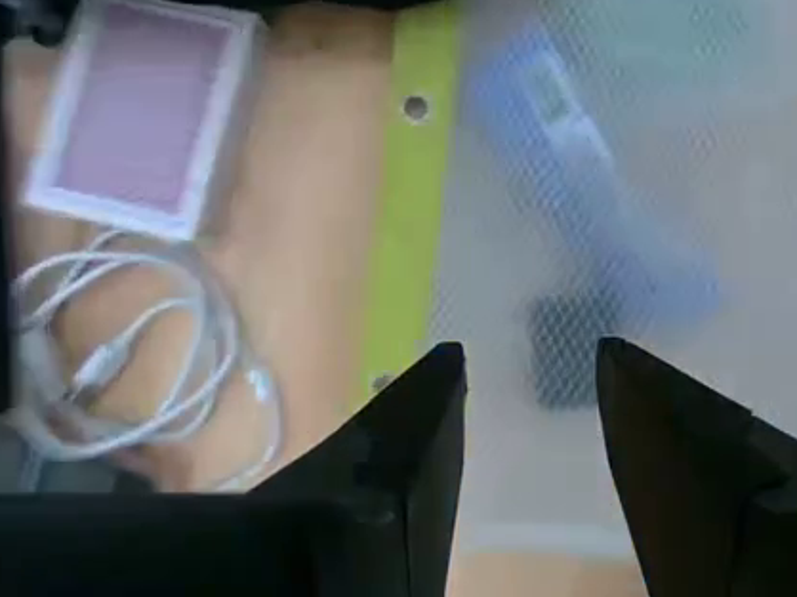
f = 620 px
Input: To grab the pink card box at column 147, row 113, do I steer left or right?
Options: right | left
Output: left
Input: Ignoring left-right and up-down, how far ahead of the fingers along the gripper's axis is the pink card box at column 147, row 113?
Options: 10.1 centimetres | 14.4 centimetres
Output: 14.4 centimetres
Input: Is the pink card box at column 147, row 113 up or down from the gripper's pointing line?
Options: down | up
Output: up
